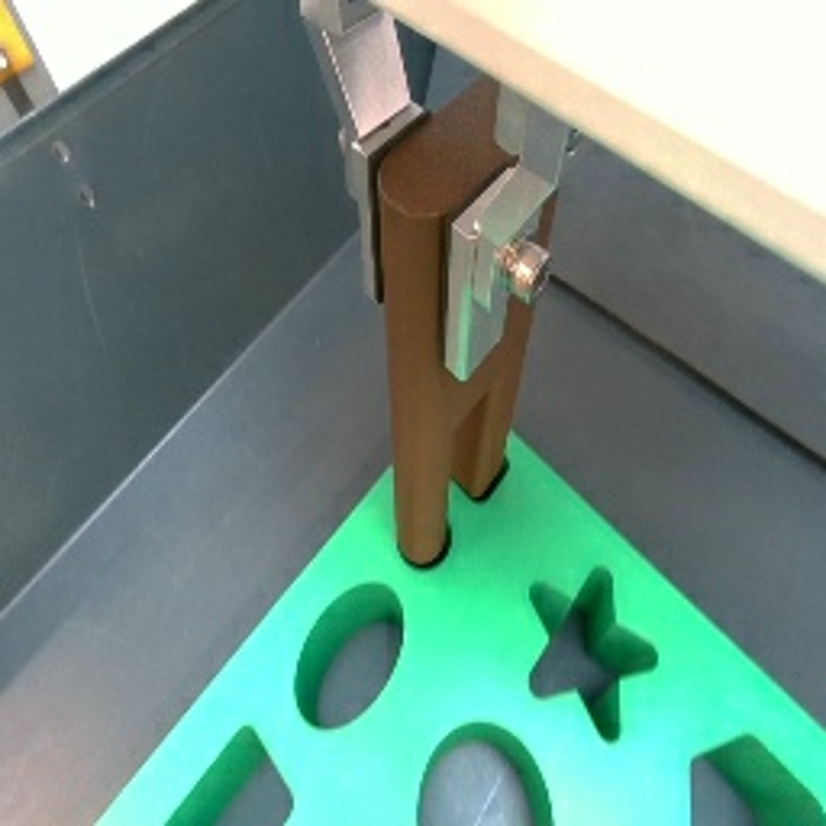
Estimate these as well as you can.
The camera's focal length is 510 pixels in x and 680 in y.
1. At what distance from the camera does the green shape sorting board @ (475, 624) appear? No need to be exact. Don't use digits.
two hundred twenty-six millimetres
